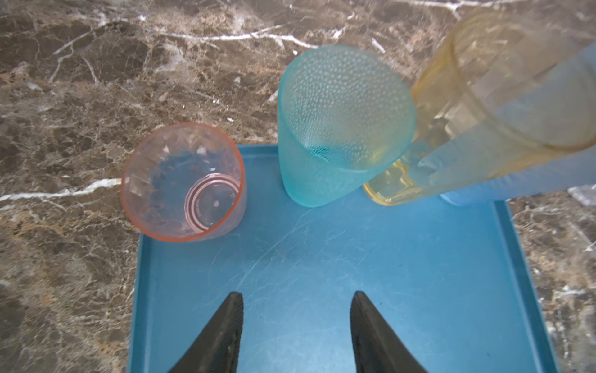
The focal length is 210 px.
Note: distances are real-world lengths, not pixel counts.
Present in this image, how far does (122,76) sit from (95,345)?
246 millimetres

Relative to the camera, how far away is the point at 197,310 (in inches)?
7.18

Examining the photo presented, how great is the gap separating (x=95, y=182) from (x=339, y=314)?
0.26m

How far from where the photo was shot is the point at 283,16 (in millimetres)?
283

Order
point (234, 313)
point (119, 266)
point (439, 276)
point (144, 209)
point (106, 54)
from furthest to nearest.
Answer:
1. point (106, 54)
2. point (439, 276)
3. point (119, 266)
4. point (144, 209)
5. point (234, 313)

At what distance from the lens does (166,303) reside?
0.595 ft

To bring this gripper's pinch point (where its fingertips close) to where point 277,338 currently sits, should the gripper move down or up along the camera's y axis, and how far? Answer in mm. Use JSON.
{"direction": "down", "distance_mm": 74}

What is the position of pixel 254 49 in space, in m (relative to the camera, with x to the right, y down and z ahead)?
(-0.052, -0.162, 0.264)

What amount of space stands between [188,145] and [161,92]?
0.13 metres

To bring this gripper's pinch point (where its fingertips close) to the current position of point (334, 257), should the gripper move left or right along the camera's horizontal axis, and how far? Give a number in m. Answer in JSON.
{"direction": "right", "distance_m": 0.039}

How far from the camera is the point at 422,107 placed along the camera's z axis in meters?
0.12

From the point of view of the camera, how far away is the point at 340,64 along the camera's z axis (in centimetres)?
13.2

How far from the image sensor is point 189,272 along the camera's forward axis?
0.619 feet

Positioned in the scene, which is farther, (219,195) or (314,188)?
(219,195)

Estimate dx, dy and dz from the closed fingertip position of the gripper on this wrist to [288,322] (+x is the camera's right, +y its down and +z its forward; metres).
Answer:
(-0.006, 0.063, 0.094)

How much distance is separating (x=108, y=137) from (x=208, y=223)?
136 mm

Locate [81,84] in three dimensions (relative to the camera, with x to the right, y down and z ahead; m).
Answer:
(-0.231, -0.103, 0.225)

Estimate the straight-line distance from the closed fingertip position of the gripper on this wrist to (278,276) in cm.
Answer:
10.7

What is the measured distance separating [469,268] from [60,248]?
397 millimetres

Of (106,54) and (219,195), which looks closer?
(219,195)

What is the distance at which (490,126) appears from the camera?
3.69 inches

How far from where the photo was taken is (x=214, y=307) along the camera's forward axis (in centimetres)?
18.4

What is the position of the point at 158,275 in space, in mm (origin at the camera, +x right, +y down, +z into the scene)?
(-122, 74, 186)

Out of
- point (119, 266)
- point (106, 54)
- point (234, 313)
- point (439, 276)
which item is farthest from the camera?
point (106, 54)

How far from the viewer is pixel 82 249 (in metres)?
0.19

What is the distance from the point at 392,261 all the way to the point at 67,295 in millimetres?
296

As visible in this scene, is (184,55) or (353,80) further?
(184,55)
